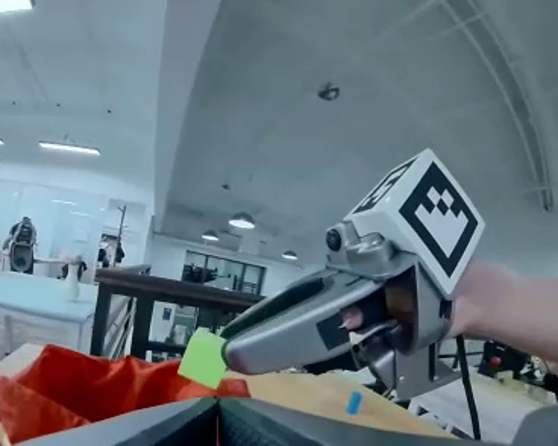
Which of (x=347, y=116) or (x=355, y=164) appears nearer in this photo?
(x=347, y=116)

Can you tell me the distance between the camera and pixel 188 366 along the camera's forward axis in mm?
126

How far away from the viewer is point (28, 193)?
123.71 inches

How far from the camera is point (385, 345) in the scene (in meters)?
0.15

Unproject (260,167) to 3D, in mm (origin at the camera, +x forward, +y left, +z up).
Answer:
(4613, 345, 1085)

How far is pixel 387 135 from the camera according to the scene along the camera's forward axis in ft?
11.23

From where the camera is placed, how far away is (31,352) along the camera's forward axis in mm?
306

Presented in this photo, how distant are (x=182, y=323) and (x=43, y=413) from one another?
7.90m

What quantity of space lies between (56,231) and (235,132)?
410.3cm

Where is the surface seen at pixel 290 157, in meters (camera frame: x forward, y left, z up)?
(4.236, -0.218, 1.164)

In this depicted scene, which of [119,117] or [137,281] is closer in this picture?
[137,281]

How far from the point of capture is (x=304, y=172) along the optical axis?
4604mm

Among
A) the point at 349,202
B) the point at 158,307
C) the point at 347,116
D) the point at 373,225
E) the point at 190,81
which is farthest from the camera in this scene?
the point at 158,307

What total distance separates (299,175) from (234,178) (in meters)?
1.38

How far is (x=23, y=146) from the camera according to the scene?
9.988ft

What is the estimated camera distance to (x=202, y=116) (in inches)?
133.40

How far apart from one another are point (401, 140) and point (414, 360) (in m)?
3.94

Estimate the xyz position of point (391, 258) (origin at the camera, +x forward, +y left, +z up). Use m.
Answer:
(0.142, -0.070, -0.019)

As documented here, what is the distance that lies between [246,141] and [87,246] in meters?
3.83

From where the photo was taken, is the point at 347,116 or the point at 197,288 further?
the point at 347,116

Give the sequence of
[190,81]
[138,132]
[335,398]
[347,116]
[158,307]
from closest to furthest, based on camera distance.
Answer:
1. [335,398]
2. [190,81]
3. [347,116]
4. [138,132]
5. [158,307]

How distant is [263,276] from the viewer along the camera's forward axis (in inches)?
290.61

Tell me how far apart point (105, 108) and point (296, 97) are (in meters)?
3.24
